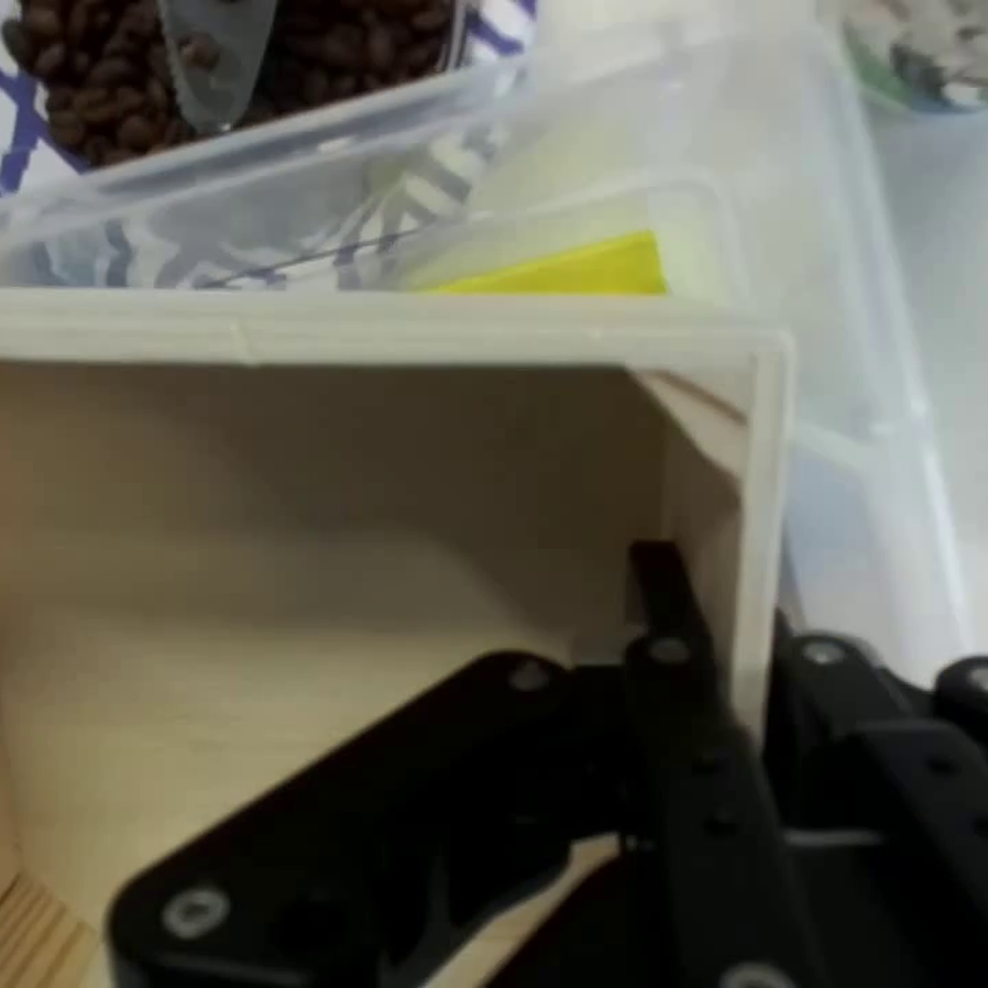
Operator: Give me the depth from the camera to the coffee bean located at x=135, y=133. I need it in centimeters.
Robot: approximately 24.9 centimeters
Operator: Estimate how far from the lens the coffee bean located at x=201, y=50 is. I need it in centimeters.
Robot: approximately 22.1 centimeters
